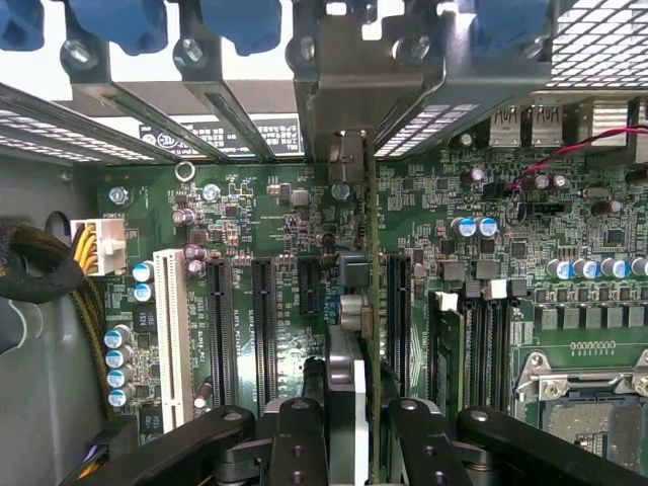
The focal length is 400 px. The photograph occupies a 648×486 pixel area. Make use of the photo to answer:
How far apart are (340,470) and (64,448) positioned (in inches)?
4.86

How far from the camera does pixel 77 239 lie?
15.3 centimetres

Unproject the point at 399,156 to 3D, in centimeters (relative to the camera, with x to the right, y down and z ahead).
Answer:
(3.3, -4.0, 17.3)

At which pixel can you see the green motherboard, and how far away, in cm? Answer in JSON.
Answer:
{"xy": [274, 224], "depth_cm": 18.2}

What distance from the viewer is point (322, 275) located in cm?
18.4

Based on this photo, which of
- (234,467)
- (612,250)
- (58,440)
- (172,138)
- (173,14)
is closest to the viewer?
(173,14)

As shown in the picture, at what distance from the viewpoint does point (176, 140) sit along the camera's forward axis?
13.2 centimetres

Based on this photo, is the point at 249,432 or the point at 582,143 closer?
the point at 249,432

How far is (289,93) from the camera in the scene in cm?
8.5

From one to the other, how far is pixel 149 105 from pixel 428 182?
127mm

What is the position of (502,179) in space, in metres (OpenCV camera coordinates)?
(0.082, -0.031, 0.181)

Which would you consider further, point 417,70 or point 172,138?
point 172,138

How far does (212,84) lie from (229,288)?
0.119m

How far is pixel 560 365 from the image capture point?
0.624ft

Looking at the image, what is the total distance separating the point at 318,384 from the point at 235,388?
0.244 feet

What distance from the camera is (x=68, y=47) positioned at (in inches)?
2.71

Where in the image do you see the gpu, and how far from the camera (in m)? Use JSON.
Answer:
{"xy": [354, 335], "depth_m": 0.138}

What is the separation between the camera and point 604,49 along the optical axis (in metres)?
0.108

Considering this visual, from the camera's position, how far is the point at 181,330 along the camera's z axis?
6.95 inches
